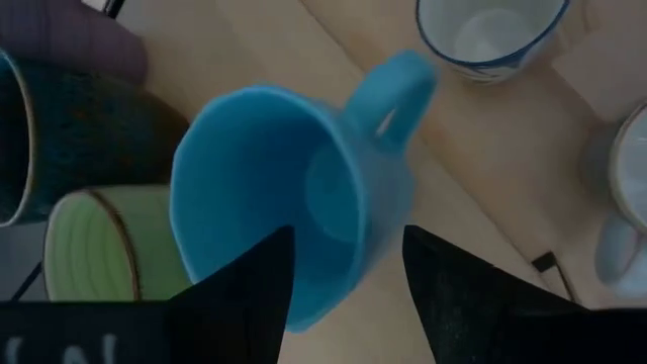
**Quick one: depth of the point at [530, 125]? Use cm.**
Close to 28 centimetres.

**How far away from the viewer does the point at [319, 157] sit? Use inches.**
Somewhere near 8 inches.

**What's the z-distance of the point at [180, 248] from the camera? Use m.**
About 0.14 metres from the camera.

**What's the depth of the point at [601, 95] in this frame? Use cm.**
26 centimetres or so.

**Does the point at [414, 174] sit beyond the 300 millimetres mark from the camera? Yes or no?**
No.

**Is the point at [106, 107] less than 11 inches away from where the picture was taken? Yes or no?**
Yes.

